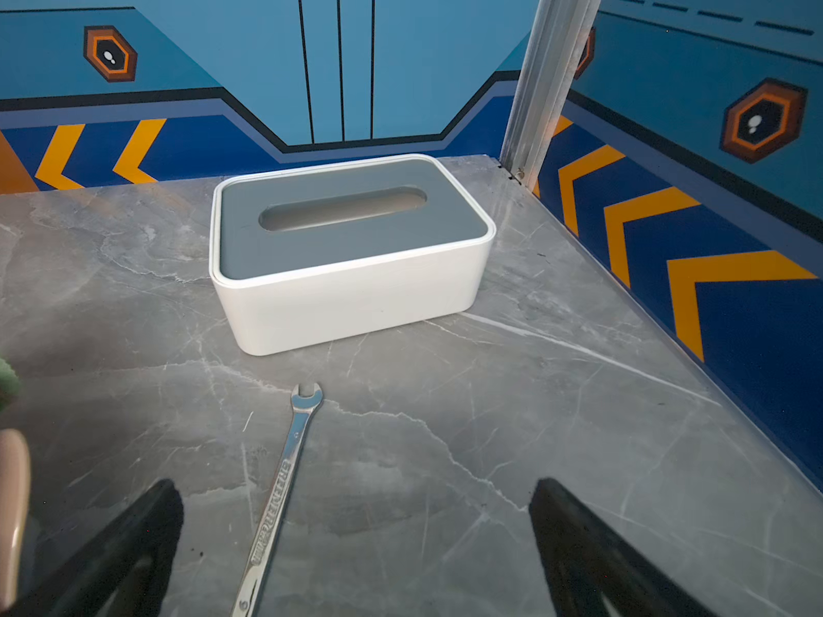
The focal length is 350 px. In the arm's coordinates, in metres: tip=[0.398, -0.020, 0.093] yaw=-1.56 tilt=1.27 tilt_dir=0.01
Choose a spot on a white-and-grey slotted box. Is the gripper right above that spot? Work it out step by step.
White-and-grey slotted box: pixel (350, 249)
Going straight down, the gripper lands at: (358, 567)
Gap right in the image ≈ -0.005 m
Gap up in the image ≈ 0.136 m
Image right, in the arm's axes = (cos(yaw), sin(yaw)) = (cos(-1.56), sin(-1.56)) = (0.011, -1.000)
Image up, in the arm's axes = (-sin(yaw), cos(yaw)) = (1.000, 0.011)
Move = gap right × image right + gap up × image up = -0.005 × (0.011, -1.000) + 0.136 × (1.000, 0.011) = (0.136, 0.006) m
Target = tip + move = (0.398, -0.020) + (0.136, 0.006) = (0.534, -0.014) m
Length of the move = √(0.136² + 0.006²) = 0.136 m
Lined up (within 0.02 m)? 0.136 ≥ 0.02, so no
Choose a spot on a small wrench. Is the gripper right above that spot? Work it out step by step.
Small wrench: pixel (305, 405)
Going straight down, the gripper lands at: (358, 567)
Gap right in the image ≈ -0.030 m
Gap up in the image ≈ 0.071 m
Image right, in the arm's axes = (cos(yaw), sin(yaw)) = (cos(-1.56), sin(-1.56)) = (0.011, -1.000)
Image up, in the arm's axes = (-sin(yaw), cos(yaw)) = (1.000, 0.011)
Move = gap right × image right + gap up × image up = -0.030 × (0.011, -1.000) + 0.071 × (1.000, 0.011) = (0.071, 0.031) m
Target = tip + move = (0.398, -0.020) + (0.071, 0.031) = (0.469, 0.011) m
Length of the move = √(0.071² + 0.031²) = 0.077 m
Lined up (within 0.02 m)? 0.077 ≥ 0.02, so no
